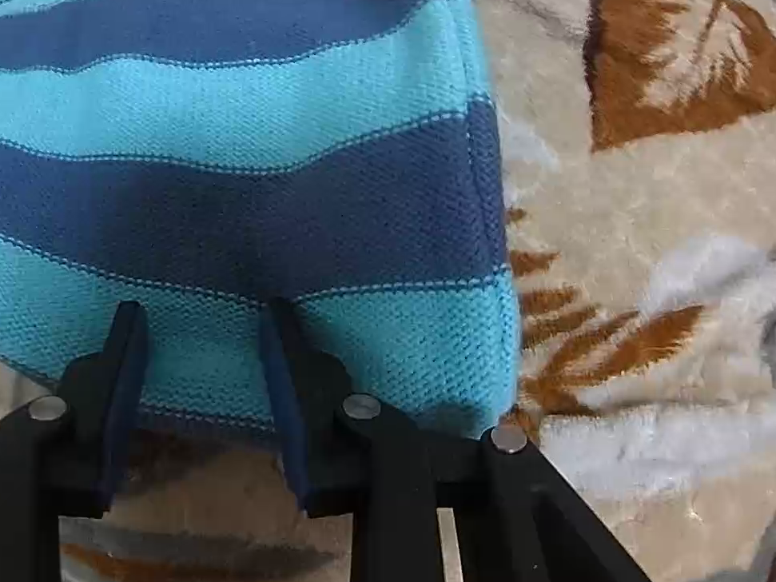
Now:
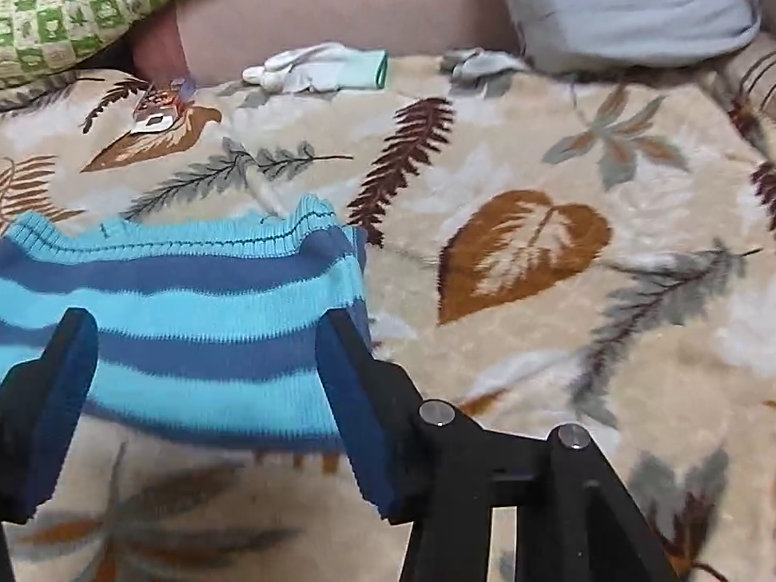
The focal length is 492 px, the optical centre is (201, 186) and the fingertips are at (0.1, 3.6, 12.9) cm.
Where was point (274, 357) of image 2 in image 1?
[302, 198]
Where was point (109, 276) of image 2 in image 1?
[19, 41]
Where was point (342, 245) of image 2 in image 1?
out of view
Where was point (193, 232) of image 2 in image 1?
out of view
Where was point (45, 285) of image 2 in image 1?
out of view
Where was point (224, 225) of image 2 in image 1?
out of view
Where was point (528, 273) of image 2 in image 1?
[709, 90]
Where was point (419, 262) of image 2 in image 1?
[552, 26]
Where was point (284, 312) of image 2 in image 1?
[320, 108]
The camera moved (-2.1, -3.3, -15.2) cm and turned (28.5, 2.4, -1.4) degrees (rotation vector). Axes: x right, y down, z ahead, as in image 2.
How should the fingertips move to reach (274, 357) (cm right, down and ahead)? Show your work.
Match in image 1: (302, 198)
Lens distortion: too large to triangulate
Depth by eye ~ 26.1 cm
Right of the camera ~ 4.0 cm
Down from the camera ~ 9.5 cm
Offset = (right, down, depth) - fingertips = (4.0, 9.5, 26.1) - (0.1, 3.6, 12.9) = (3.9, 5.9, 13.2) cm
Between the fingers? no
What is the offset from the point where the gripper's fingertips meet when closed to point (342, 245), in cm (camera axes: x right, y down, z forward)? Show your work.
Match in image 1: out of view, so can't triangulate
Depth by eye ~ 29.9 cm
Right of the camera ~ 8.8 cm
Down from the camera ~ 3.7 cm
Offset = (right, down, depth) - fingertips = (8.8, 3.7, 29.9) - (0.1, 3.6, 12.9) = (8.7, 0.1, 17.0) cm
Between the fingers? no
